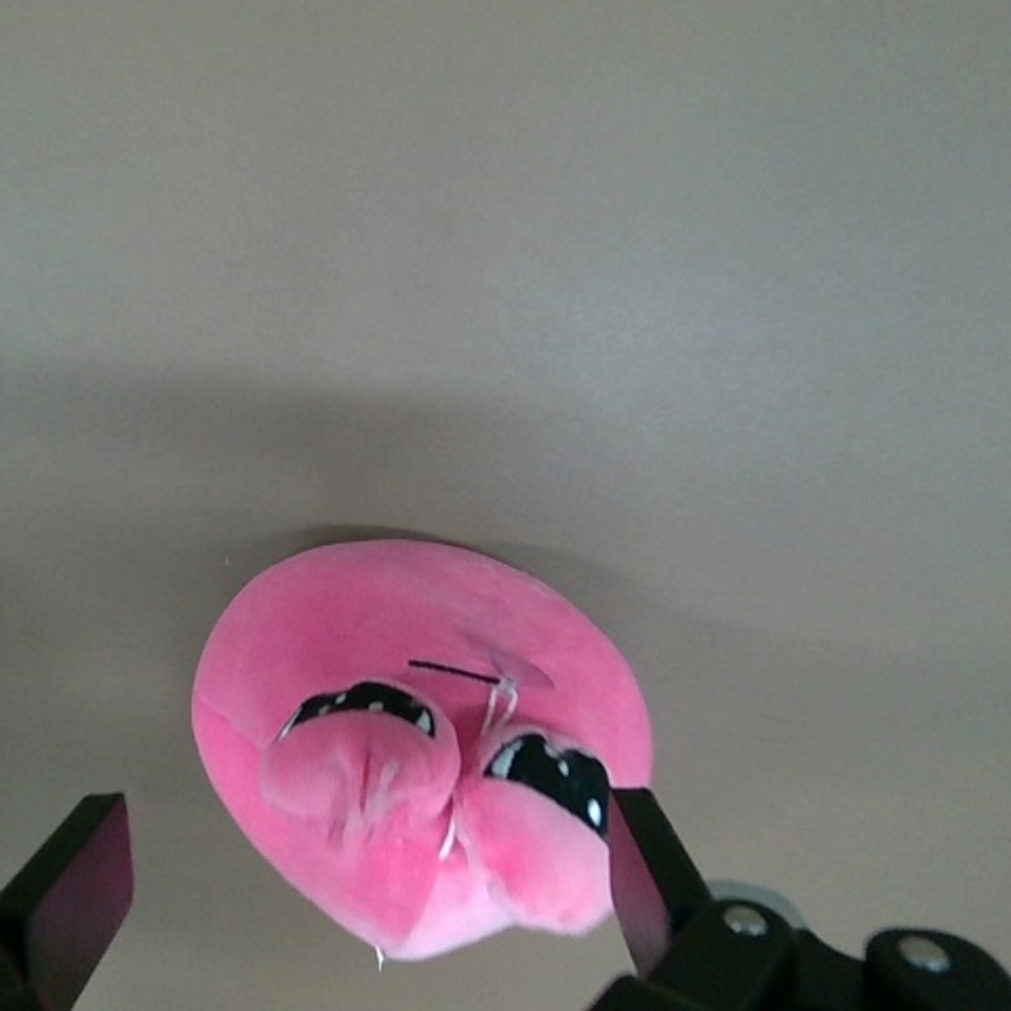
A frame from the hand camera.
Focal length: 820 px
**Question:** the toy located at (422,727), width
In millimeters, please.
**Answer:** 172 millimeters

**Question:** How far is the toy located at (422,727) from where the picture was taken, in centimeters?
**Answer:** 24.5 centimeters

